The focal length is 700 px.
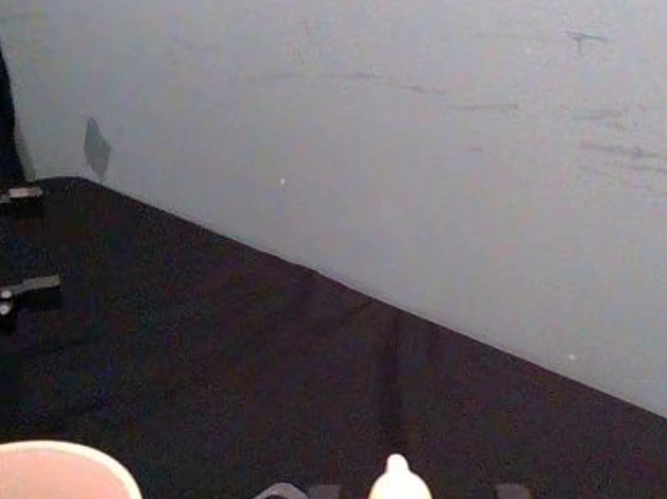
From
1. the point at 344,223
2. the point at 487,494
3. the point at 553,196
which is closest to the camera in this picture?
the point at 487,494

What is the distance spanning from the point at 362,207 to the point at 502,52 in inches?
7.02

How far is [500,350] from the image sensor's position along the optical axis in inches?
19.14

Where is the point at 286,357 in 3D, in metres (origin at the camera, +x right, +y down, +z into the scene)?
(-0.033, 0.078, 0.499)

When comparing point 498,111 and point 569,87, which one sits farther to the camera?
point 498,111

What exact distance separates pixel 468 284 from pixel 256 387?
16.8 centimetres

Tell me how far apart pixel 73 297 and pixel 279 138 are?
0.223m

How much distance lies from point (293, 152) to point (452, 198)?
0.542ft

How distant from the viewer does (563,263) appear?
43.7cm

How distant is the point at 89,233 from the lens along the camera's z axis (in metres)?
0.735

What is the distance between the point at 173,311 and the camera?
0.572m

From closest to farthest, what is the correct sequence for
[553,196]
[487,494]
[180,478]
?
[487,494] → [180,478] → [553,196]

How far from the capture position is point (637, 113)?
14.62 inches

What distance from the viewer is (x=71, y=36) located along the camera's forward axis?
2.624 ft

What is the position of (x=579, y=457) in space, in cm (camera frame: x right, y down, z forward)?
(14.1, 11.9, 38.2)

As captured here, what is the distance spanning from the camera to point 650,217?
0.385 metres

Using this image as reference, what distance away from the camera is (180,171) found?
2.414ft

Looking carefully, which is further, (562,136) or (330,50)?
(330,50)

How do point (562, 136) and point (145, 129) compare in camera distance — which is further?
point (145, 129)

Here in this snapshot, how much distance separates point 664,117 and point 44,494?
0.362 meters

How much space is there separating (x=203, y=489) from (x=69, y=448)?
0.306ft

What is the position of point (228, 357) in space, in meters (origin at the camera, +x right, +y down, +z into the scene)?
(-0.075, 0.078, 0.505)

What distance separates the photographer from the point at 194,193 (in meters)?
0.730
